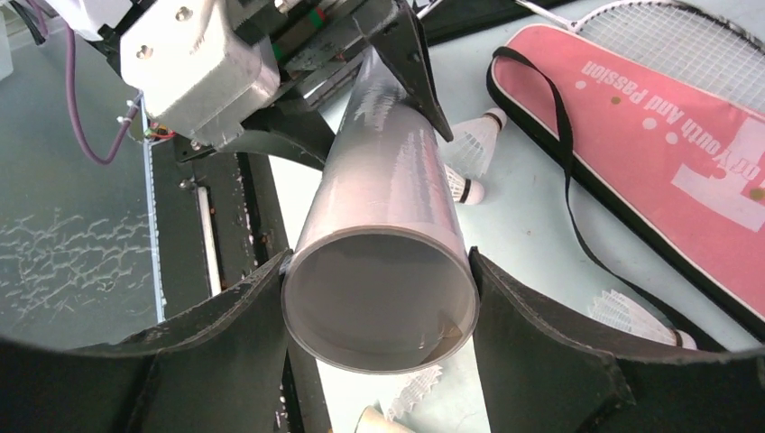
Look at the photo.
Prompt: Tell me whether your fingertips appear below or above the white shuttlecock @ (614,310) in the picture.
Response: Above.

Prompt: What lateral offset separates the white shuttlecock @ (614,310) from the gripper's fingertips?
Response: 8.0in right.

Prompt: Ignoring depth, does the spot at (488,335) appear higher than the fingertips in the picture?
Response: No.

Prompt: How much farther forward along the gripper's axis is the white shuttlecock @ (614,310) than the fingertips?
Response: Approx. 2.7in.

